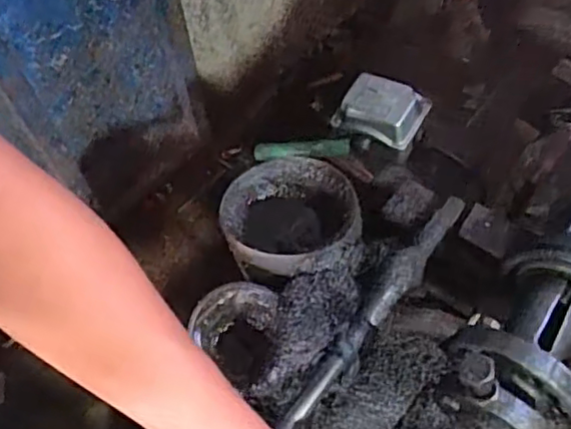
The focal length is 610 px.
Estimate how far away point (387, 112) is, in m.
0.61
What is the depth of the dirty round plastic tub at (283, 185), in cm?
56.1
